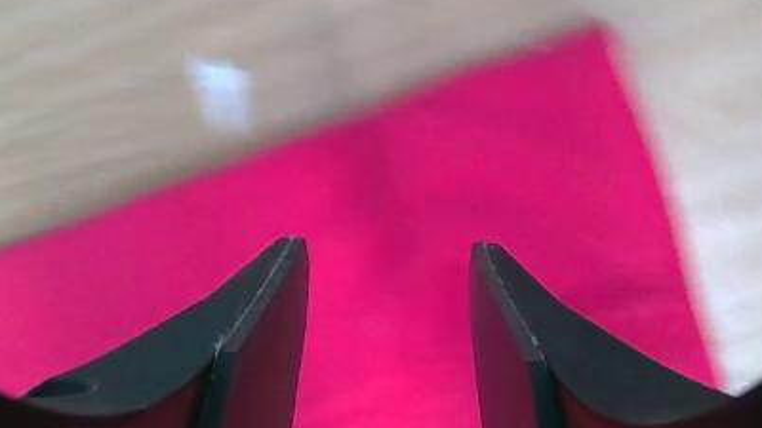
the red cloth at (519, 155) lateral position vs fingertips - right 4.6 cm
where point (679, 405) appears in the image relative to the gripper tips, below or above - below
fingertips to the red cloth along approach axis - 9.4 cm
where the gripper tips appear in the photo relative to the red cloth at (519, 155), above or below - below
